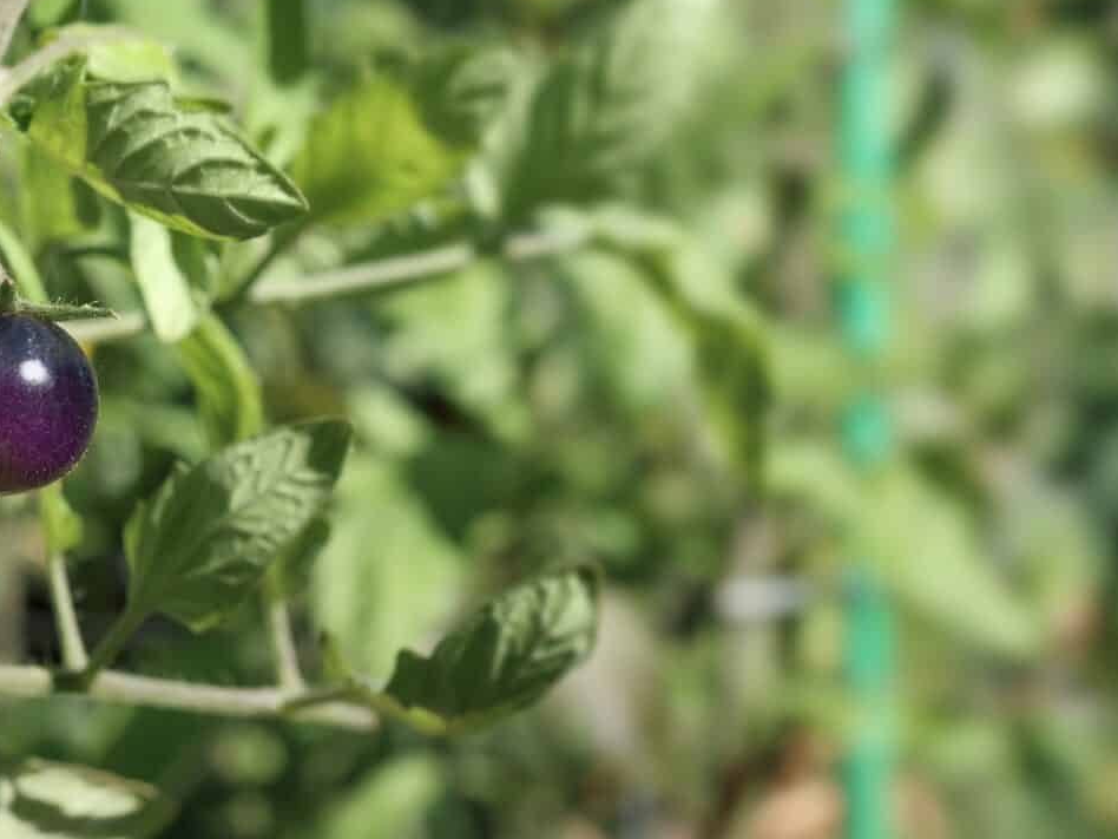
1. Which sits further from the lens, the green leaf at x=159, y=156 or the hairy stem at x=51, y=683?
The hairy stem sits farther back.
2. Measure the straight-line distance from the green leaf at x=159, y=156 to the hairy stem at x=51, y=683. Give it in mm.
The distance is about 95mm.
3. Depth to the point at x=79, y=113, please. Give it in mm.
Estimated at 342mm.
